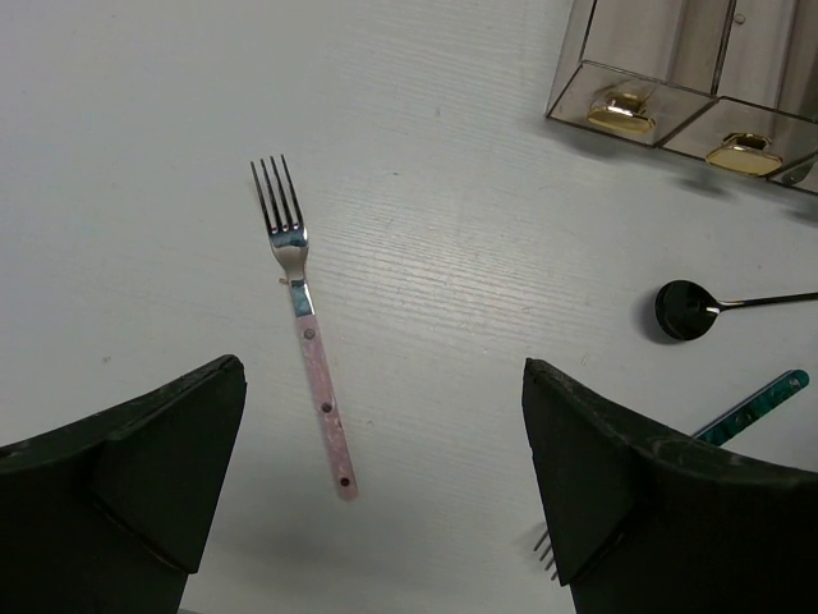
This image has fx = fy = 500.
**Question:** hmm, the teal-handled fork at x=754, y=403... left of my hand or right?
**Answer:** right

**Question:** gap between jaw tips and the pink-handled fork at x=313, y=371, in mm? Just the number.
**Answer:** 167

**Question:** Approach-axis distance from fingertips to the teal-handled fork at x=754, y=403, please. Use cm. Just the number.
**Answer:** 7.5

